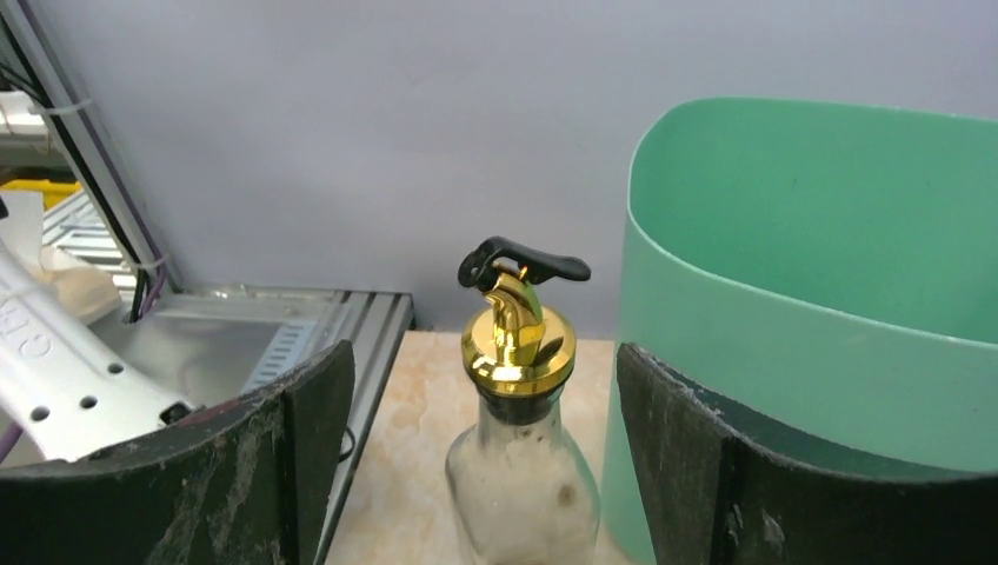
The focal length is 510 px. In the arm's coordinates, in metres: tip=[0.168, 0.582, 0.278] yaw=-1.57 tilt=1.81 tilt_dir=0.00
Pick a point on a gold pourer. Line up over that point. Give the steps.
Gold pourer: pixel (519, 341)
Spot straight below the gripper: (485, 356)
Error right in the image ≈ 0.010 m
Error up in the image ≈ 0.002 m
Image right, in the arm's axes = (cos(yaw), sin(yaw)) = (cos(-1.57), sin(-1.57)) = (0.001, -1.000)
Image up, in the arm's axes = (-sin(yaw), cos(yaw)) = (1.000, 0.001)
Move = error right · image right + error up · image up = 0.010 · (0.001, -1.000) + 0.002 · (1.000, 0.001) = (0.002, -0.010) m
Target = tip + move = (0.168, 0.582) + (0.002, -0.010) = (0.170, 0.572) m
Distance to move = √(0.002² + (-0.010)²) = 0.010 m
Already lined up (within 0.02 m)? 0.010 < 0.02, so yes
